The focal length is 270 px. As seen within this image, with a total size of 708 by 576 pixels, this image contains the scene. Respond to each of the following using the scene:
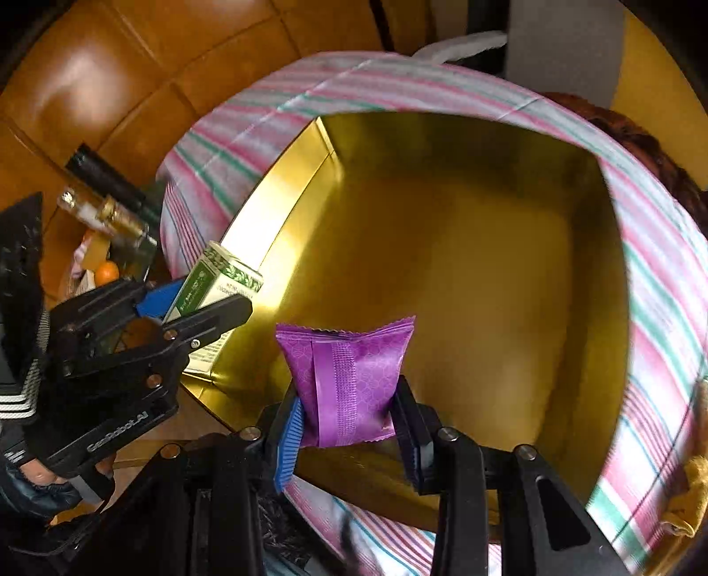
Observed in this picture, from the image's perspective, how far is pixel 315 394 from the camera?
102 mm

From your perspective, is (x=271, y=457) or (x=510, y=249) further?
(x=510, y=249)

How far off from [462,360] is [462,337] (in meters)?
0.015

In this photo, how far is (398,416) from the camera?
95mm

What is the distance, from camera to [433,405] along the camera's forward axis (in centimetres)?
15.6

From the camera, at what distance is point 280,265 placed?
0.224 metres

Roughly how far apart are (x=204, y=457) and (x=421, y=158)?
28.1 cm

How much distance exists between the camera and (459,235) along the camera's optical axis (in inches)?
7.53

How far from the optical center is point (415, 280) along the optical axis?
7.47 inches

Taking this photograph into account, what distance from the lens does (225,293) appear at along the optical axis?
13.8cm

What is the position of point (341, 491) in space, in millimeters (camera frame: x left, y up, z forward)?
(3, -83, 104)

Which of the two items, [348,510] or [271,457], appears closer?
[271,457]

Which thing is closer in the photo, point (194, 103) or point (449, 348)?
point (449, 348)

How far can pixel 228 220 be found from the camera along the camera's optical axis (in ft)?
0.914

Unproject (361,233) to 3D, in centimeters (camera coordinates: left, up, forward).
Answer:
(-1.1, 6.3, 21.8)

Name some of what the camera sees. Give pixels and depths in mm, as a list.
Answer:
- purple packet (348, 381): 102 mm

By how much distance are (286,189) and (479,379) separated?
0.225 m

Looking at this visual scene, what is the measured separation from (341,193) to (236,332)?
157 mm
